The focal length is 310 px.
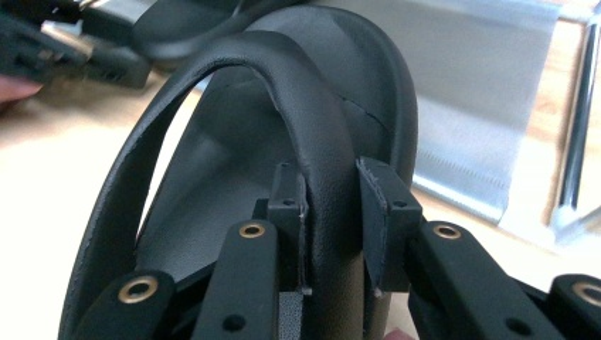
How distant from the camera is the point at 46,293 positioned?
0.519ft

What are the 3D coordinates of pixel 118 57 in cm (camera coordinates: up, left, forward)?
(8.0, 13.0, 21.9)

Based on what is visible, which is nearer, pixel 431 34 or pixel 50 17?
pixel 50 17

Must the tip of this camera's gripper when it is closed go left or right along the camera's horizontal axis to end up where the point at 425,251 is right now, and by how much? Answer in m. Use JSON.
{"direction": "right", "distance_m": 0.018}

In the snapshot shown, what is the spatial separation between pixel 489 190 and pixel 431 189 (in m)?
0.03

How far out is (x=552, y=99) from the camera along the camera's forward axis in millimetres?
233

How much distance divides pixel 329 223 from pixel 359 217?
0.01m

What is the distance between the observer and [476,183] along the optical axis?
18.6 cm

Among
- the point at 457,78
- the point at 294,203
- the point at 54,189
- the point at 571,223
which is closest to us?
the point at 294,203

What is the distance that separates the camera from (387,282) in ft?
0.25

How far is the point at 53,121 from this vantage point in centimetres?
23.5

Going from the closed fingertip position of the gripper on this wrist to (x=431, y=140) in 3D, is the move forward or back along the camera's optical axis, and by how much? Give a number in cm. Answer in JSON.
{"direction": "forward", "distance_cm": 9.7}

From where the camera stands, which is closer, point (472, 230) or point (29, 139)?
point (472, 230)

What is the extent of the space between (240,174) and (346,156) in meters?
0.08

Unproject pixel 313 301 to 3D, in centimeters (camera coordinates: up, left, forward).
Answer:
(-3.6, -0.4, 8.3)

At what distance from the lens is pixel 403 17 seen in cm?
30.8

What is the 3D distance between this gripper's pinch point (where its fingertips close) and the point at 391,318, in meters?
0.07

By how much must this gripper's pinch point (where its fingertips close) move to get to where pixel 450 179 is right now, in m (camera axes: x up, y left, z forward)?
(0.001, -0.083, 0.076)

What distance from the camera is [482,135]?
21.3 centimetres

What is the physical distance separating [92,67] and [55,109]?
0.211ft

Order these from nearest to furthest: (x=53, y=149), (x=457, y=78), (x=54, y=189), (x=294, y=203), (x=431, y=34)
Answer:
1. (x=294, y=203)
2. (x=54, y=189)
3. (x=53, y=149)
4. (x=457, y=78)
5. (x=431, y=34)

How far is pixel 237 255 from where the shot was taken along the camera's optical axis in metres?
0.06

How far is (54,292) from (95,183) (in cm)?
6.9

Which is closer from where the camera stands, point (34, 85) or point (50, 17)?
point (34, 85)

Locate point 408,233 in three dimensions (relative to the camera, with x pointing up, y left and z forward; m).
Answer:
(-0.015, -0.026, 0.073)

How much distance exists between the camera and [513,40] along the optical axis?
0.28m

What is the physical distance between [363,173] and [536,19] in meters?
0.33
